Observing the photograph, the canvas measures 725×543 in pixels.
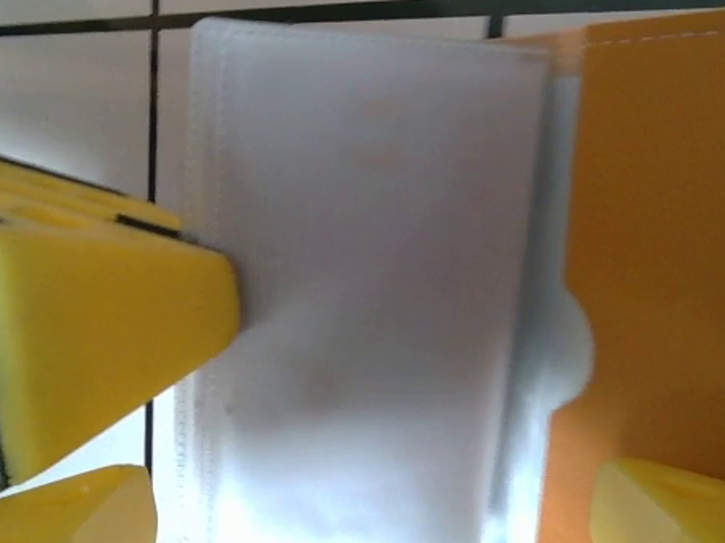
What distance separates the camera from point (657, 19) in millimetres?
94

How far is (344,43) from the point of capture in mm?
96

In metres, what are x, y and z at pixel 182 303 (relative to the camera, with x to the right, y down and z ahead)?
(-0.027, 0.005, 0.095)

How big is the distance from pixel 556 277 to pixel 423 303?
2.4cm

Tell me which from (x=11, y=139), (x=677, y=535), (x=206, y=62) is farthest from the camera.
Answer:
(x=11, y=139)

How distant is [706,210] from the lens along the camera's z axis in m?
0.087

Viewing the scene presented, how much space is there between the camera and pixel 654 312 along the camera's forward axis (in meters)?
0.095

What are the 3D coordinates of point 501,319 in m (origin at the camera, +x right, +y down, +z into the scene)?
(0.024, 0.008, 0.109)

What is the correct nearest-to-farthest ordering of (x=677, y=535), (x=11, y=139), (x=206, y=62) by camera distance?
(x=677, y=535), (x=206, y=62), (x=11, y=139)

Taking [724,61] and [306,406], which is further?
[306,406]

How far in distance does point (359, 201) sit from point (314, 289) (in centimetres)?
1.6

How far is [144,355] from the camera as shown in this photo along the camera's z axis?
0.090m

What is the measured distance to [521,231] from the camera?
10.7 centimetres

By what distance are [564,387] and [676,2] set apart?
0.218ft

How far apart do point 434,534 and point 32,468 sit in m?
0.071

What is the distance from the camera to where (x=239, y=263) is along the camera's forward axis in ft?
0.341

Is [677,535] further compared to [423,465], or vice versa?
[423,465]

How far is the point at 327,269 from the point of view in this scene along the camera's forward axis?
104 mm

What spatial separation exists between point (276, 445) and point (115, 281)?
4.3 cm

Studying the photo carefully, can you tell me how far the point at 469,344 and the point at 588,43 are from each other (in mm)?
53

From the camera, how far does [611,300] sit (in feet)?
0.325

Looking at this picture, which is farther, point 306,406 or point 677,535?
point 306,406

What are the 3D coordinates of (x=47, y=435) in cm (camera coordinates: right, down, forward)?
(-4.0, 2.1, 8.0)
